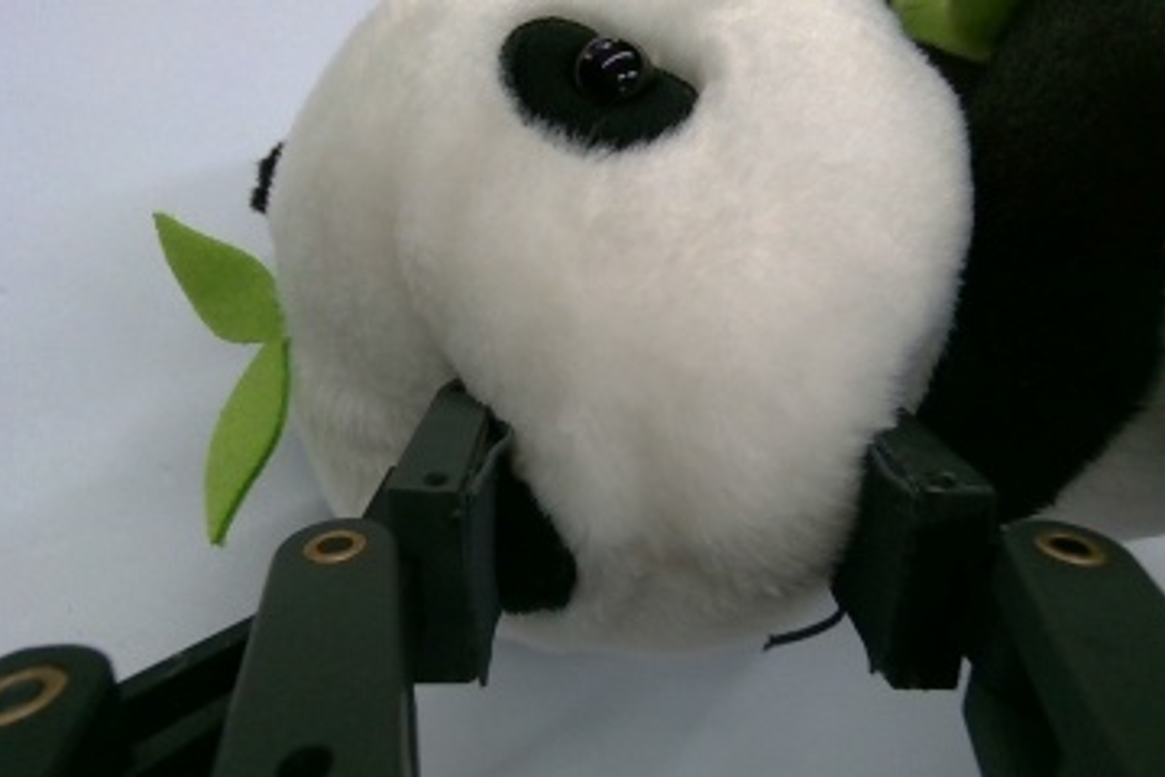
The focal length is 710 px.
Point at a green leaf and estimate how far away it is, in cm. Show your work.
Position in the image: (224, 283)
Edge pixels: (193, 300), (241, 252)
Apparent span = √((241 - 193)² + (300 - 252)²) = 68 px
Real span ≈ 1.6 cm
Depth = focal length × real span / apparent span = 710 × 1.6 / 68 = 16.7 cm
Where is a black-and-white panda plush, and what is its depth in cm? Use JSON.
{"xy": [726, 225], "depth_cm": 7.9}
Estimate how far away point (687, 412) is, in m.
0.079
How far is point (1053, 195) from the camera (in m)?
0.104
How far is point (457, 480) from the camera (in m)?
0.073
